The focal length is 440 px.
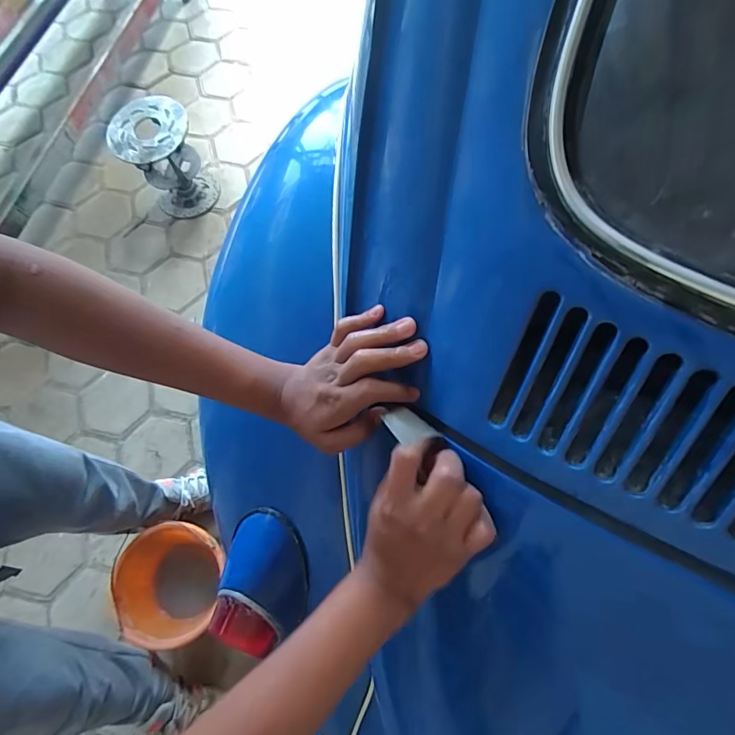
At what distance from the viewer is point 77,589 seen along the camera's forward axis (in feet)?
3.63

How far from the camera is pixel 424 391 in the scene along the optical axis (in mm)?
343

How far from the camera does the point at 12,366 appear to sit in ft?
4.50

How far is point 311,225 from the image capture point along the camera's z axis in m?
0.81

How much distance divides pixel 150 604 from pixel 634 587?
3.111 ft

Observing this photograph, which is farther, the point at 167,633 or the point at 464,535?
the point at 167,633

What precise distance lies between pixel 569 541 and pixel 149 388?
1.14 metres

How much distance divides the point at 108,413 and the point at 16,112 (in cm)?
153.2

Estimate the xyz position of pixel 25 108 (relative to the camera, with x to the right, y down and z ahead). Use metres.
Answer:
(-1.437, -1.089, 1.847)

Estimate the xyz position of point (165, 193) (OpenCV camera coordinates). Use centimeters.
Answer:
(-72.4, -62.1, 157.4)

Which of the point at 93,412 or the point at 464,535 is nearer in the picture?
the point at 464,535

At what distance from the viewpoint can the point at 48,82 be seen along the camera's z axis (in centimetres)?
191.2

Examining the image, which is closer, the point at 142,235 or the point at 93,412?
the point at 93,412

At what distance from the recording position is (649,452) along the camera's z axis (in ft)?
0.82

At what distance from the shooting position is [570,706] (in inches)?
24.73

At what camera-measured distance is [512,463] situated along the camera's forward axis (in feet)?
0.96

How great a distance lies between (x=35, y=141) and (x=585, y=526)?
2300 millimetres

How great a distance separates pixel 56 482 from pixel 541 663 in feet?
2.67

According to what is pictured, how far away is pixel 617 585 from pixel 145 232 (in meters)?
1.69

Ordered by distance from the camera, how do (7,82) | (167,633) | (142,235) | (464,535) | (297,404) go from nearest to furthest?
(464,535) → (297,404) → (167,633) → (142,235) → (7,82)

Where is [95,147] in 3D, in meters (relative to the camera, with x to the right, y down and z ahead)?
(-1.071, -0.866, 1.732)

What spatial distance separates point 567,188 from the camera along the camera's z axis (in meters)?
0.23

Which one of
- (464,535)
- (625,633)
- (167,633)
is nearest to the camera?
(464,535)
